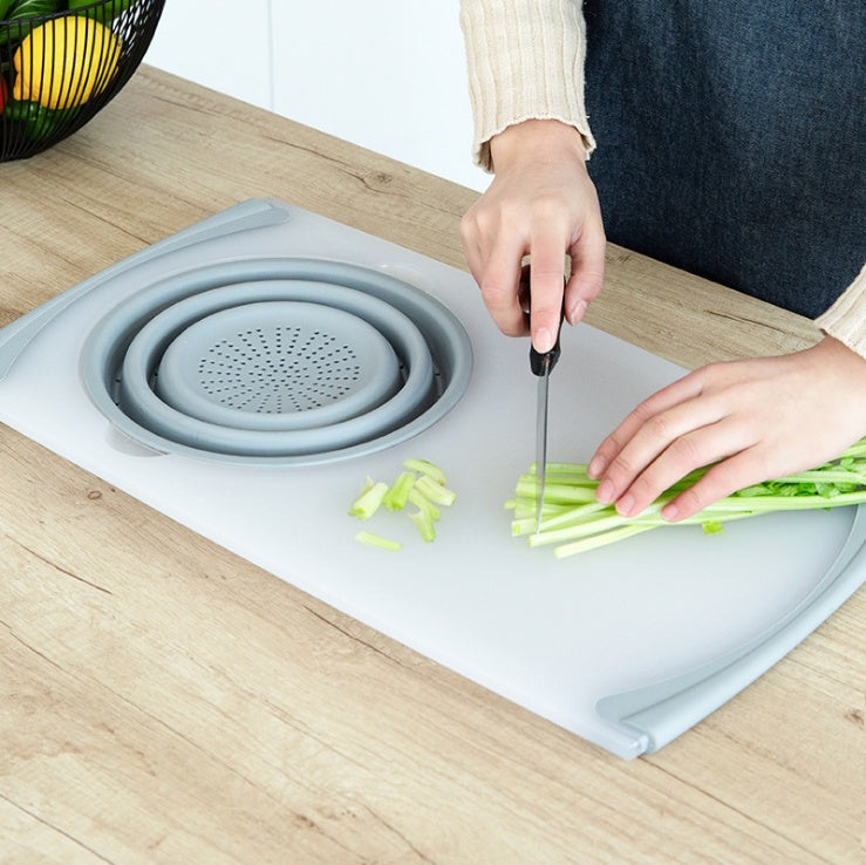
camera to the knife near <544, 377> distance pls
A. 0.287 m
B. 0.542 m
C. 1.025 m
C
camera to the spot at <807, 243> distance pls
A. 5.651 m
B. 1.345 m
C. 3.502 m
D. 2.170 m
B
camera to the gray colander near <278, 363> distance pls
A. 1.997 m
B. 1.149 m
B
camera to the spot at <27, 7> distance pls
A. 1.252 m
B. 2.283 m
A
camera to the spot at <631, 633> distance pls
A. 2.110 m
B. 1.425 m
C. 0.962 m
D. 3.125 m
C
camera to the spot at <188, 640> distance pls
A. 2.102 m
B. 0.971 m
B
